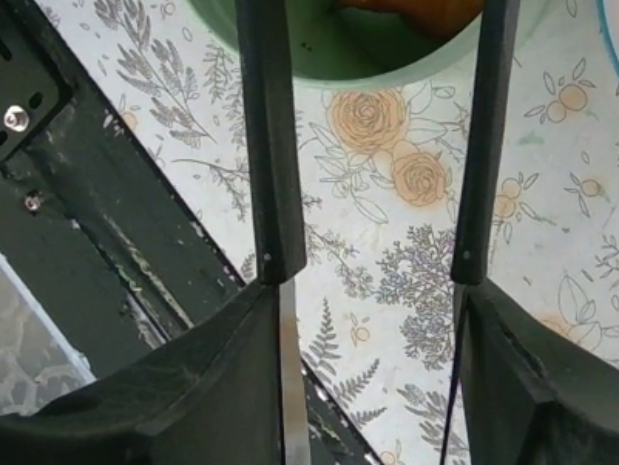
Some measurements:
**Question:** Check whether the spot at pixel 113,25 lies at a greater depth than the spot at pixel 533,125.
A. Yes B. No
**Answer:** A. Yes

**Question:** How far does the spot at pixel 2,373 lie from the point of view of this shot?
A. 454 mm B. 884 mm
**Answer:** A. 454 mm

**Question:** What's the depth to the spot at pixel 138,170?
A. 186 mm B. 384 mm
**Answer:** B. 384 mm

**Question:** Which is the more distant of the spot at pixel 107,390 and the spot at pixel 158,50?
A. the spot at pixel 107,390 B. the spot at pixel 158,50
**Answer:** B. the spot at pixel 158,50

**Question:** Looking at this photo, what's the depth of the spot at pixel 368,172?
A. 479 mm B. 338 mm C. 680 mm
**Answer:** B. 338 mm

